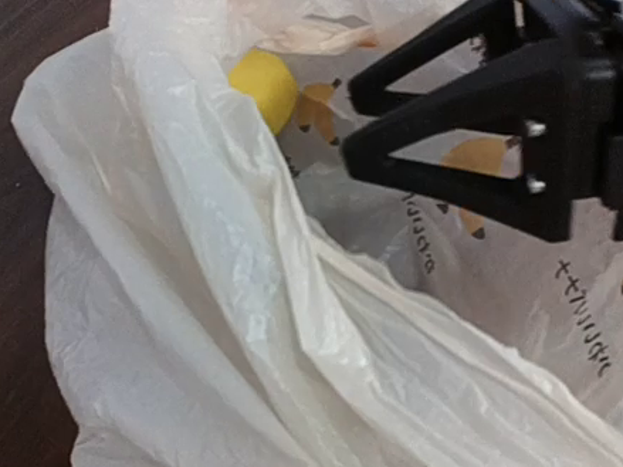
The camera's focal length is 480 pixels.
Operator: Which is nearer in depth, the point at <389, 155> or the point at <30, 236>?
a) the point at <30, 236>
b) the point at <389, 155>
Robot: b)
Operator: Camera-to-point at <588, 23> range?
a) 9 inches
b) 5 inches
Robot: b)
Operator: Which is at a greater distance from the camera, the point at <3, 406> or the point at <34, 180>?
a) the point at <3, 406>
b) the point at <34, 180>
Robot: b)
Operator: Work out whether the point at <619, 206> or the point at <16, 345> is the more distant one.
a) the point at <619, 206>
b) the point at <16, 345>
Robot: b)
